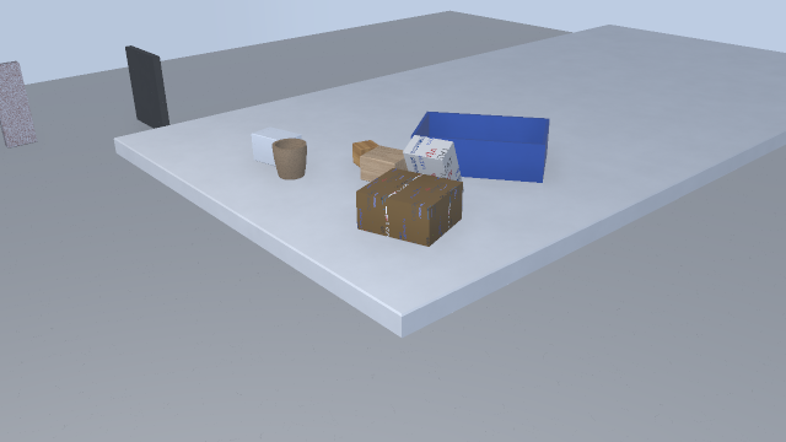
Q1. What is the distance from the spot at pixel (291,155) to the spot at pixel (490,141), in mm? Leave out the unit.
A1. 287

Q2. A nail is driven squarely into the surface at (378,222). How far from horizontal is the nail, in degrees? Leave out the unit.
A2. 0

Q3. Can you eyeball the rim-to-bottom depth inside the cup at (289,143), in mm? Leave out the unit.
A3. 43

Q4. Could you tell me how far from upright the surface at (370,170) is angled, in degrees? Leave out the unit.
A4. 0

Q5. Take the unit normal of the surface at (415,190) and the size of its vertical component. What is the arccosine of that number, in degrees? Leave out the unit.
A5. 0

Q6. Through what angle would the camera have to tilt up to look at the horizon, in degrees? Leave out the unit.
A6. 25

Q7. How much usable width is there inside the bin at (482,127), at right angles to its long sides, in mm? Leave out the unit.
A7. 114

